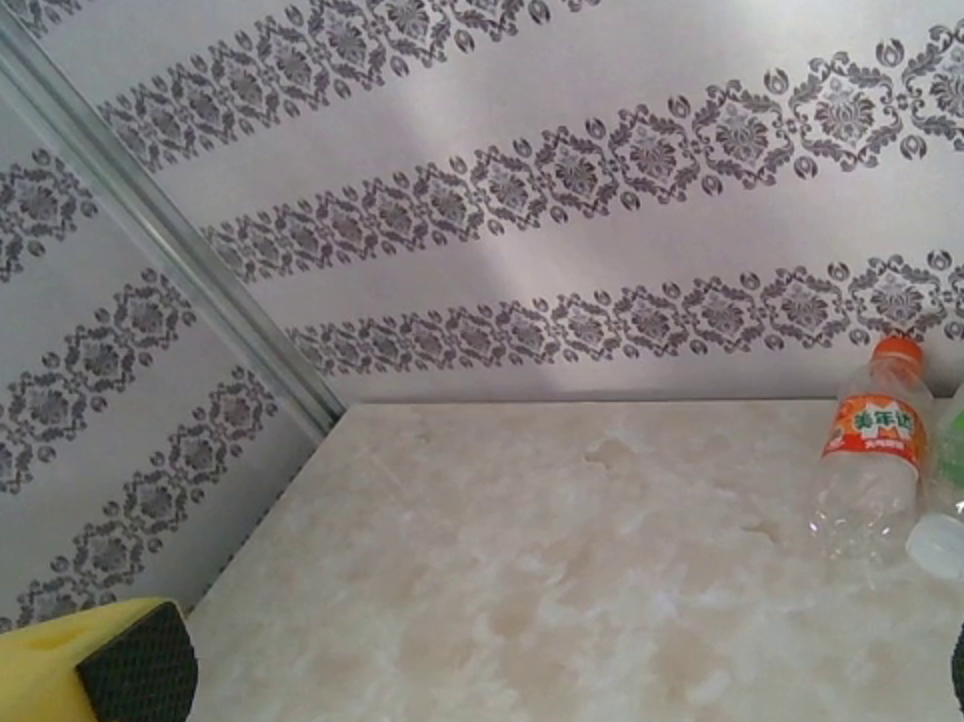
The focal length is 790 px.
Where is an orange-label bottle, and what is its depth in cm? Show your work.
Position in the image: (873, 423)
Opposite edges: (834, 421), (924, 437)
Size in pixels = √((924 − 834)² + (437 − 421)²) = 91 px
True size ≈ 5.0 cm
Distance = focal length × true size ÷ size in pixels = 790 × 5.0 ÷ 91 = 43.4 cm
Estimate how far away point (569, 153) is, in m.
0.520
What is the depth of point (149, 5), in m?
0.581
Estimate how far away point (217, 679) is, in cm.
62.4
